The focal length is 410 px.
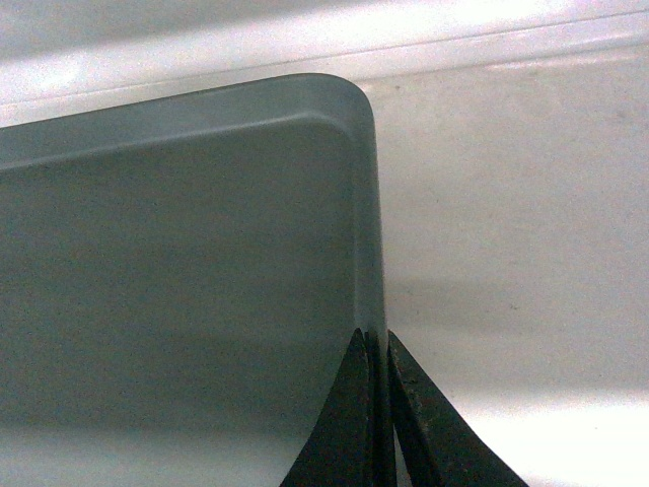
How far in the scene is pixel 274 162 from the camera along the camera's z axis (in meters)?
0.158

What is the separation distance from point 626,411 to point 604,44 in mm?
217

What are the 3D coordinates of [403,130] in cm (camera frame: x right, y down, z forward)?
(4.0, -6.9, 23.3)

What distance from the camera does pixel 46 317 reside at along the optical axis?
0.139 metres

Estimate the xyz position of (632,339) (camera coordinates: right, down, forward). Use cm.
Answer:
(10.4, 3.1, 14.1)

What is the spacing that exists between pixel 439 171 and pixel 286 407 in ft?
0.480

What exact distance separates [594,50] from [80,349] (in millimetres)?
304

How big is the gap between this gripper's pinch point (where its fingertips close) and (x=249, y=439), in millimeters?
39

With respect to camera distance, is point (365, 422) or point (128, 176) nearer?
point (365, 422)

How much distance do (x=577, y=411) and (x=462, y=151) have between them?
0.440 feet

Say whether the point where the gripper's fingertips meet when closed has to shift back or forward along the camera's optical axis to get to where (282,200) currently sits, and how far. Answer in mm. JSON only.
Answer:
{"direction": "forward", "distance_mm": 44}

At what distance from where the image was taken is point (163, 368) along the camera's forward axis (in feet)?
0.386

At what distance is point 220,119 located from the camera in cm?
17.6

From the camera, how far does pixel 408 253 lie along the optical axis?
172mm

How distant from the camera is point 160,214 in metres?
0.156

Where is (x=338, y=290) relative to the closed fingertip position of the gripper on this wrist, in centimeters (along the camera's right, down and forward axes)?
(-0.7, -1.1, 2.1)

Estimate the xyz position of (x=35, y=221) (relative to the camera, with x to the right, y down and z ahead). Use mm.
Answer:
(-128, -13, 174)

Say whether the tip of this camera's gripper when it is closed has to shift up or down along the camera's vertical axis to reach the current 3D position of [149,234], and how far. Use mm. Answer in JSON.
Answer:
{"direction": "up", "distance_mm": 29}

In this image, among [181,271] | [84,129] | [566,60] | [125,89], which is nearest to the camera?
[181,271]

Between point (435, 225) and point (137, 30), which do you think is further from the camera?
point (137, 30)

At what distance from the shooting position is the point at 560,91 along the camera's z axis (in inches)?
9.02

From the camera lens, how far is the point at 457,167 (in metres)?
0.208

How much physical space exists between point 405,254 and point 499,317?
44 millimetres

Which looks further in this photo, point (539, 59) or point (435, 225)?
point (539, 59)

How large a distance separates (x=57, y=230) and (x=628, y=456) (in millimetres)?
219

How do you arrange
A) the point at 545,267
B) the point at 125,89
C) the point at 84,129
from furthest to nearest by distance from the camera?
the point at 125,89
the point at 84,129
the point at 545,267

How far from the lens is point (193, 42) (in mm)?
257
